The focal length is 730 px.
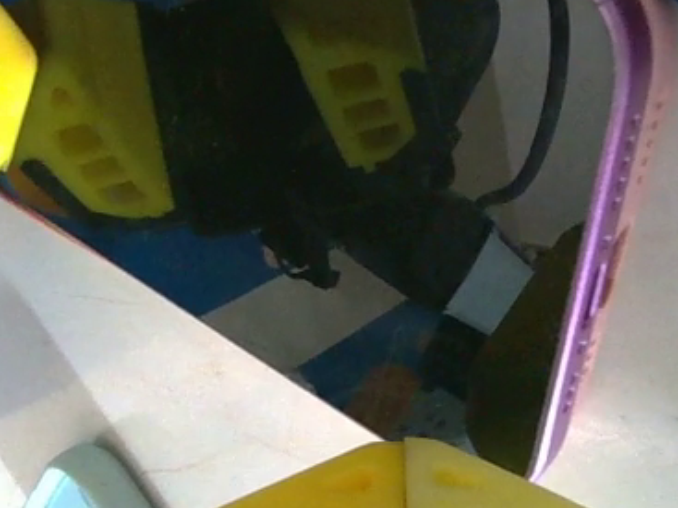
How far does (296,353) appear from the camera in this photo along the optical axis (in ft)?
0.437

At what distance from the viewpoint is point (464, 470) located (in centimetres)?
8.3

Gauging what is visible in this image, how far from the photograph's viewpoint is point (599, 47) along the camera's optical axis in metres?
0.075

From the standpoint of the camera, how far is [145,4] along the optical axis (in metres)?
0.118

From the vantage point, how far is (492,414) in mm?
105

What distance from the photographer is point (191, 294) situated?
144 mm

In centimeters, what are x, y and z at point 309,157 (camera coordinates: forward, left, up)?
(10.9, 0.4, 1.4)

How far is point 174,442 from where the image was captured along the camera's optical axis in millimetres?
180

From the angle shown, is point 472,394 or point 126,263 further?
point 126,263

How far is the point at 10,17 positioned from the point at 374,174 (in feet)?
0.274

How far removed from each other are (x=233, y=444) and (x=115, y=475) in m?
0.049

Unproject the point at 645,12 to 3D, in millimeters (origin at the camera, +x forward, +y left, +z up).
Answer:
(74, -33, 26)

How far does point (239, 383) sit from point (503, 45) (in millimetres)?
99

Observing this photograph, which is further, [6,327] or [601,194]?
[6,327]

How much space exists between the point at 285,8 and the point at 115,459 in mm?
142

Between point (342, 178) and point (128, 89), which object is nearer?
point (342, 178)

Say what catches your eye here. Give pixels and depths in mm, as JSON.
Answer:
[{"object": "phone", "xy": [361, 239], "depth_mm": 109}]

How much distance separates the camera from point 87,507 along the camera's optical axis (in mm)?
215
